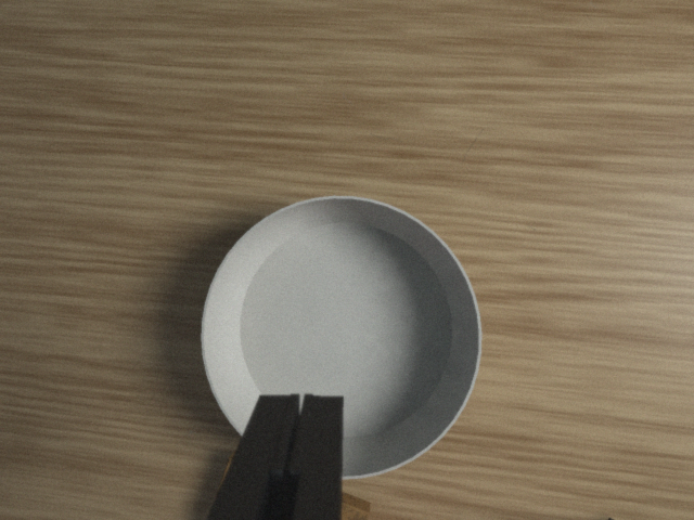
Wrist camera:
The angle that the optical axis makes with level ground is 84°.
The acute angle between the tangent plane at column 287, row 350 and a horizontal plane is 0°.
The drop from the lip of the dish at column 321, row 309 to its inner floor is 26 millimeters.
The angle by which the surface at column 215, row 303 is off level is 84°.
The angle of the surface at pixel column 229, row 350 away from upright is 23°.
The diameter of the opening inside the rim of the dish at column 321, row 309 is 116 millimeters.
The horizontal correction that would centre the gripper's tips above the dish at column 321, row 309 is 14 millimeters.
